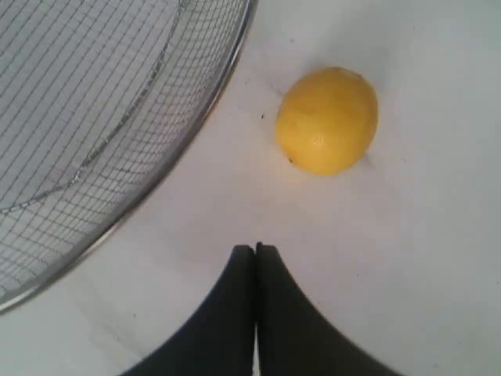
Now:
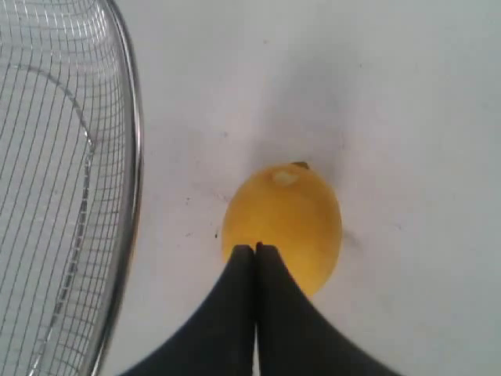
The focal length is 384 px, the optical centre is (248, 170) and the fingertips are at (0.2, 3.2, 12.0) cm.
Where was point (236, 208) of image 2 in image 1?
[298, 90]
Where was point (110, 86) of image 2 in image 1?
out of view
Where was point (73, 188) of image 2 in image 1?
[160, 31]
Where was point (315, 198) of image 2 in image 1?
[367, 96]
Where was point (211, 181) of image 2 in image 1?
[270, 72]
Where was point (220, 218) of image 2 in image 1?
[269, 105]
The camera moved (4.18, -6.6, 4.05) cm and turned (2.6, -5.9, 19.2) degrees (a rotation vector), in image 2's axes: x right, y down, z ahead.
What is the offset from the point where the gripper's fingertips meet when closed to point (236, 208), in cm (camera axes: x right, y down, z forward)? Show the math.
Same point in image 1: (298, 90)
Lens distortion: small
Corrected for the turn = (298, 90) rotated by (-2.6, 5.9, -19.2) degrees = (311, 88)
Disparity in y = 88 - 208 = -120 px
Pixels from centre = 88 - 170 = -82 px
Depth = (focal length * move down - pixels from centre * move ahead) / disparity = (384 * (-6.6) - (-82) * 4.05) / (-120) = (-2534.4 - (-332.1)) / (-120) = -2202.3 / (-120) = 18.4 cm
Right of the camera = (x - centre x) * depth / focal length = (236 - 248) * 18.4 / 384 = -0.6 cm
Down from the camera = (y - centre y) * depth / focal length = (208 - 170) * 18.4 / 384 = 1.8 cm
From the fingertips = (right, down, depth) - fingertips = (-0.6, 1.8, 18.4) - (0.2, 3.2, 12.0) = (-0.8, -1.4, 6.4) cm
Would the fingertips close on that exact spot? no
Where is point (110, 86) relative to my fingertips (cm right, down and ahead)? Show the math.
Same point in image 1: out of view, so can't triangulate
Depth by eye ≈ 22.9 cm
Right of the camera = (x - centre x) * depth / focal length = (110 - 248) * 22.9 / 384 = -8.2 cm
Down from the camera = (y - centre y) * depth / focal length = (86 - 170) * 22.9 / 384 = -5.0 cm
From the fingertips = (right, down, depth) - fingertips = (-8.2, -5.0, 22.9) - (0.2, 3.2, 12.0) = (-8.4, -8.2, 10.9) cm
Would the fingertips close on that exact spot? no
